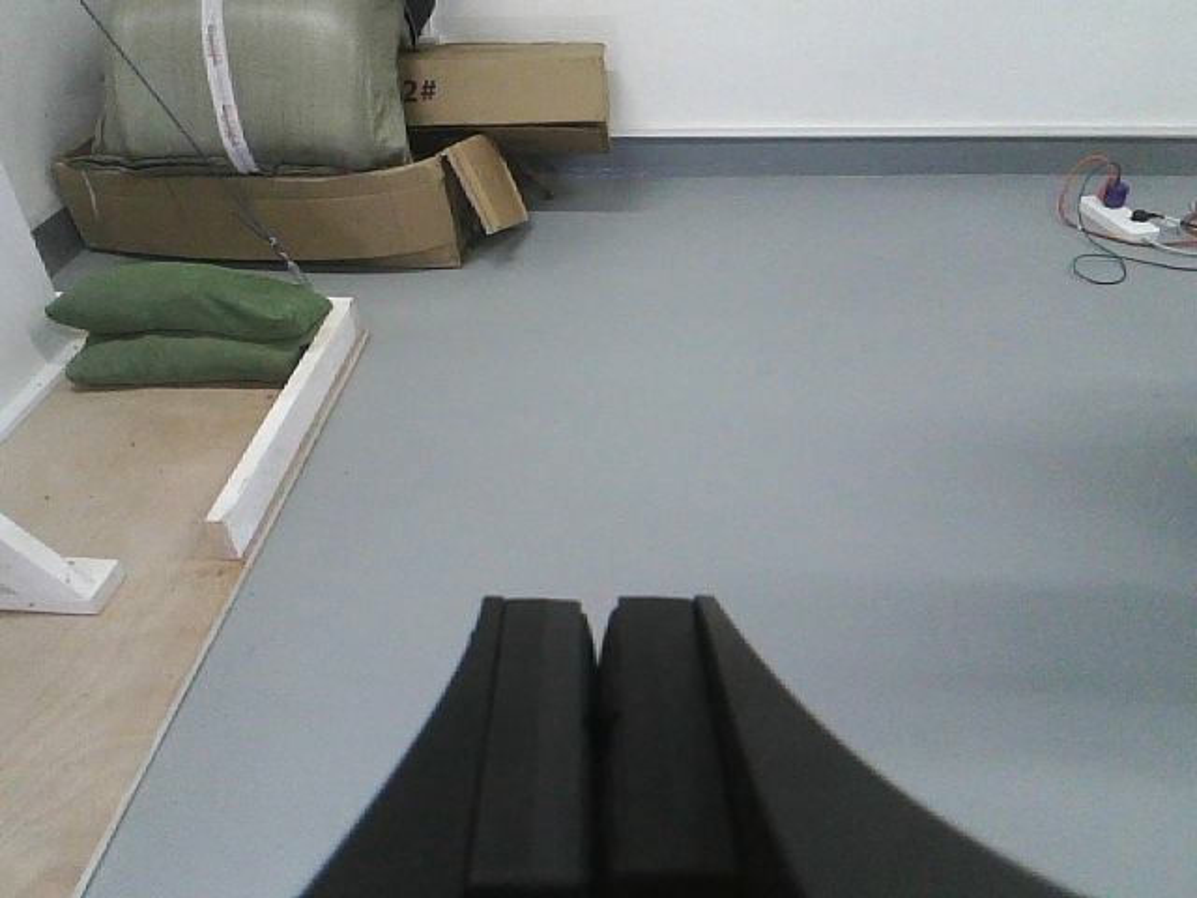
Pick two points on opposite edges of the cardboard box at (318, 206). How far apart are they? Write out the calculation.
True size ≈ 104.9 cm
Opposite edges: (71, 215), (520, 200)
Size in pixels = √((520 - 71)² + (215 - 200)²) = 449 px
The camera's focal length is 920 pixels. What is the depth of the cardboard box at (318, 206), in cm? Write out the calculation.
Depth = focal length · true size / size in pixels = 920 · 104.9 / 449 = 214.9 cm
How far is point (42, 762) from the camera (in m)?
1.124
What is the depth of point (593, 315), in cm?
199.6
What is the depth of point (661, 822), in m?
0.097
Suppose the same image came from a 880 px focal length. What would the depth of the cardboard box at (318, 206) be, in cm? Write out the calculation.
Depth = focal length · true size / size in pixels = 880 · 104.9 / 449 = 205.6 cm
